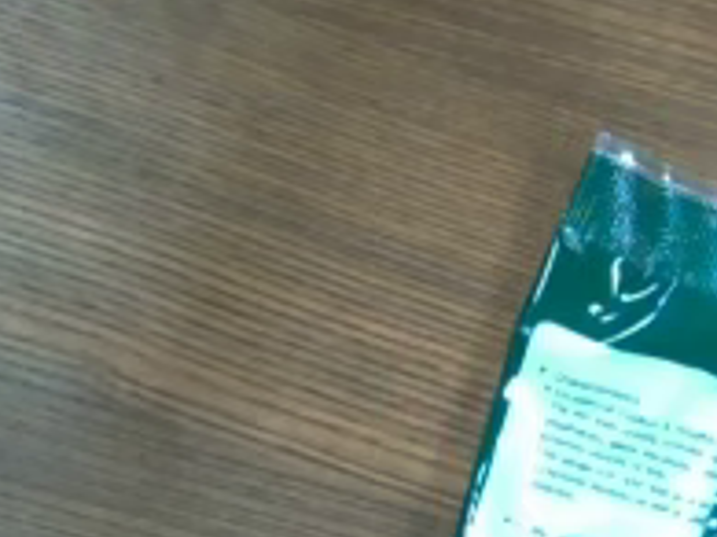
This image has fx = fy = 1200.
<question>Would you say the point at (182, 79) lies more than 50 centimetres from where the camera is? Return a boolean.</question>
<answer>False</answer>
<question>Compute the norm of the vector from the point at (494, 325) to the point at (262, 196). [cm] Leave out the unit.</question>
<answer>6.3</answer>
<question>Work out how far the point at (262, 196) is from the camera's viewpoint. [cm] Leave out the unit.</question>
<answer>28.4</answer>
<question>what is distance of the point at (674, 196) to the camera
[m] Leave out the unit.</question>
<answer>0.284</answer>
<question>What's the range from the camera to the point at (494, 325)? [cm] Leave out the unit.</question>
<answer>28.3</answer>
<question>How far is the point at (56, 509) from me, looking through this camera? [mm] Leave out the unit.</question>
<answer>278</answer>
